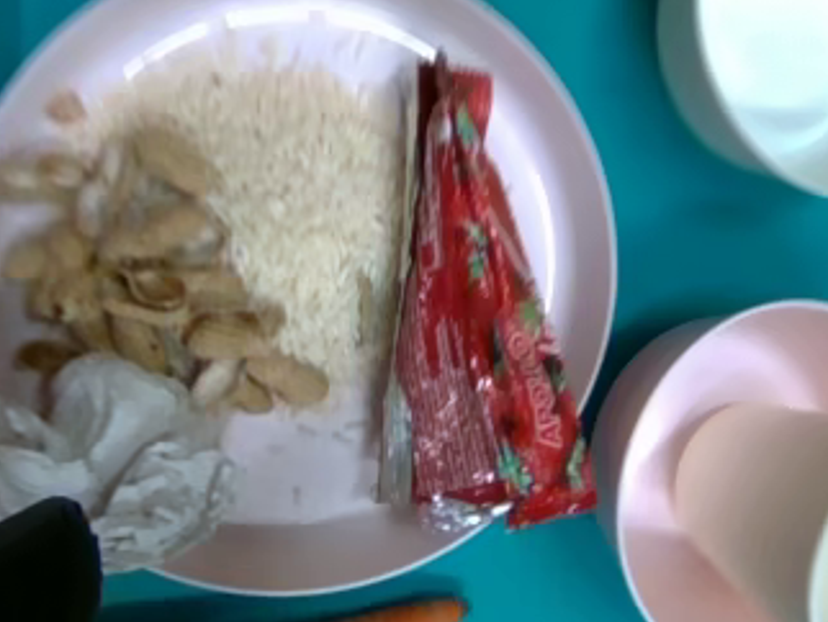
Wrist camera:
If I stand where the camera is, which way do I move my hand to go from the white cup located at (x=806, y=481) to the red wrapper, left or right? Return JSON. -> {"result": "left"}
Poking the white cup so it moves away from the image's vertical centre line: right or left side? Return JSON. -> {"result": "left"}
